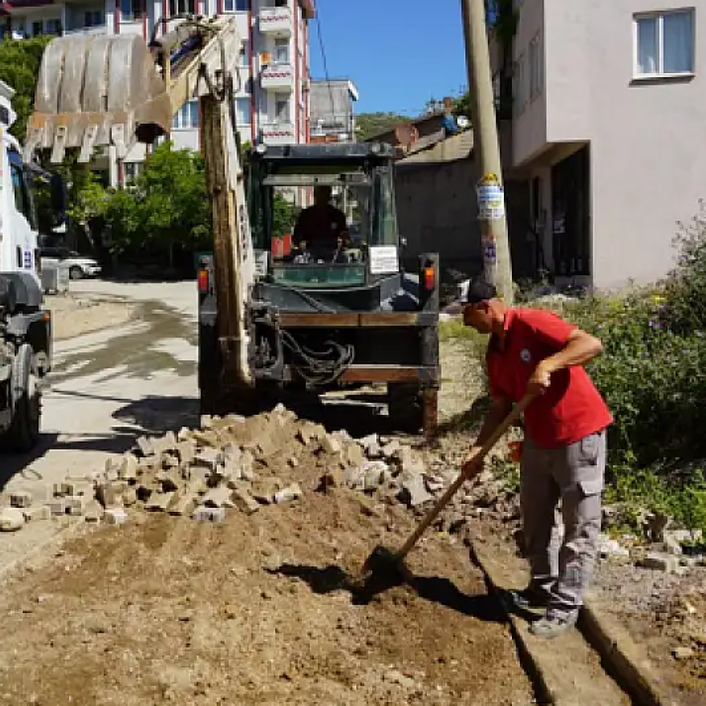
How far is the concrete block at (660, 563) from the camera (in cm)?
528.5
